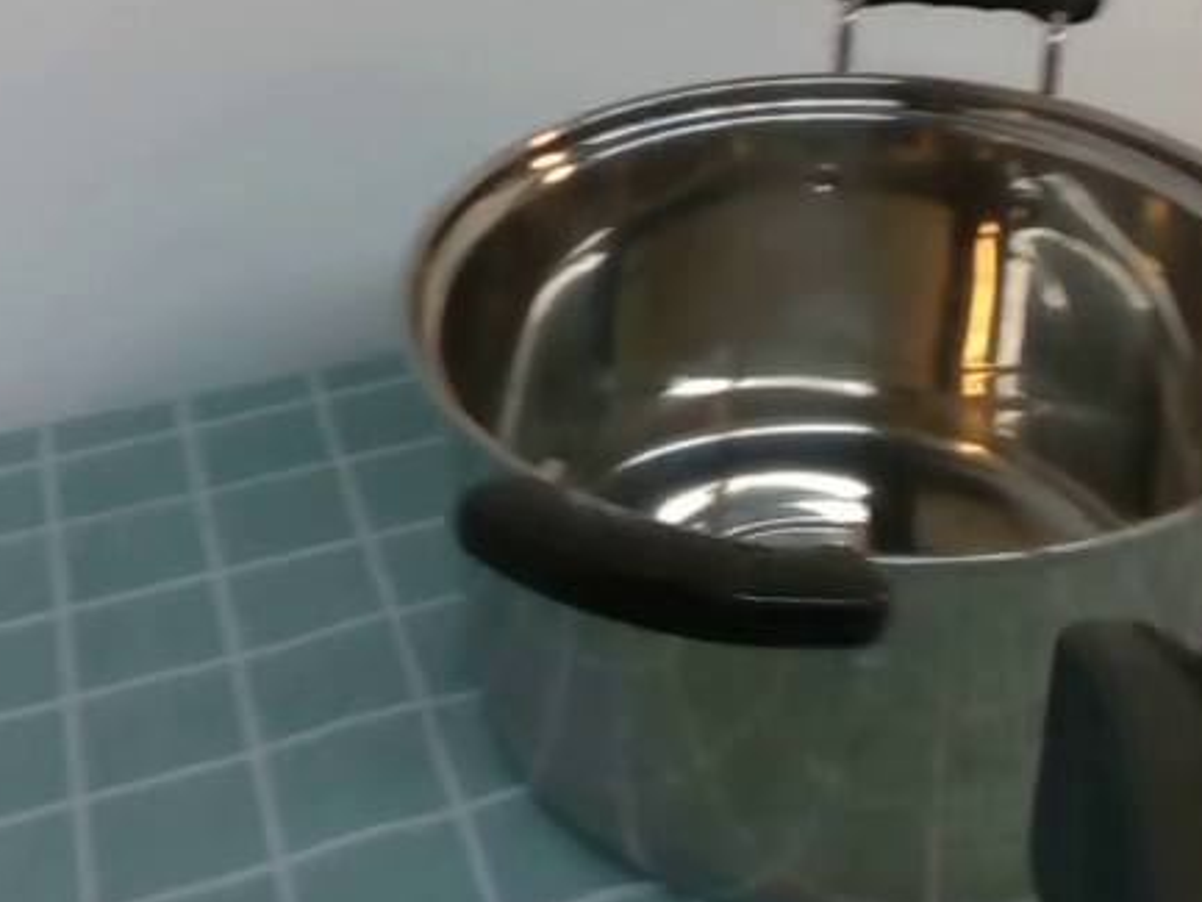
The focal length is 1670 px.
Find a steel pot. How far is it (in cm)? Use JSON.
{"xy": [867, 320], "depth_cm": 56.6}
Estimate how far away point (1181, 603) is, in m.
0.38
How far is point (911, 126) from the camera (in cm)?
53.4
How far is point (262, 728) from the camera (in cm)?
50.2
